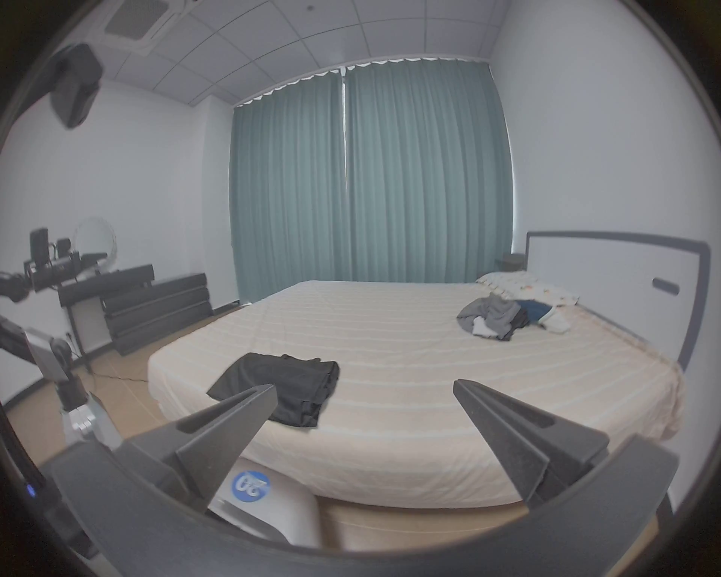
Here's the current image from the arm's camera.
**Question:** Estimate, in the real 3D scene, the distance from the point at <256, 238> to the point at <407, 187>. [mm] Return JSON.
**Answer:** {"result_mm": 1845}

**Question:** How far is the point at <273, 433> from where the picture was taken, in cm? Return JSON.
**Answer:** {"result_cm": 33.1}

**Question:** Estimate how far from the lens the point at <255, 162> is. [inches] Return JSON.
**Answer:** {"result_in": 78.1}

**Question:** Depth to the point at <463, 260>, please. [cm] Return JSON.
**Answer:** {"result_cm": 177.4}

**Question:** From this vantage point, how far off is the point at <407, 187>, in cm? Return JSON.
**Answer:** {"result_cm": 171.9}

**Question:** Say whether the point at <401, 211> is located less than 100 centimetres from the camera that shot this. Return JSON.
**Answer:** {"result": false}

